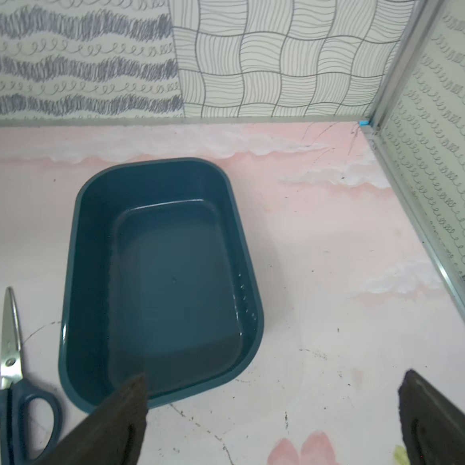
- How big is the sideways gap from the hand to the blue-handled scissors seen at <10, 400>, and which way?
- 9.2 in left.
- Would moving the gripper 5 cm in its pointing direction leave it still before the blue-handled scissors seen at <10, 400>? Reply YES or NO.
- YES.
